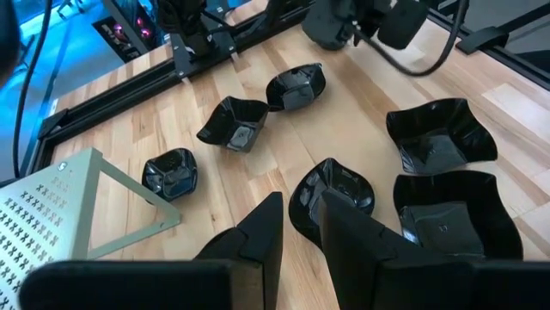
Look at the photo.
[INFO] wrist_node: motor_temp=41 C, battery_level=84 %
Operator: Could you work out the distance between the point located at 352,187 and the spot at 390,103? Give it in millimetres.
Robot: 148 mm
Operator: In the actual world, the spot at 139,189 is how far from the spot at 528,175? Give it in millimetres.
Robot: 404 mm
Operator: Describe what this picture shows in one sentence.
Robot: Several glossy black dishes are spread over a light wooden tabletop, with black gripper fingers in the foreground, a pale perforated rack at the left and a black metal frame behind.
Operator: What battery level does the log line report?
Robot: 84 %
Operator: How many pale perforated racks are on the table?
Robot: Just one
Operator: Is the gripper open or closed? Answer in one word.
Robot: Open
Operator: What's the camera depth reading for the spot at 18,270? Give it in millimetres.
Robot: 197 mm
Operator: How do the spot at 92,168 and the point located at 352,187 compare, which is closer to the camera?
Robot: the spot at 92,168
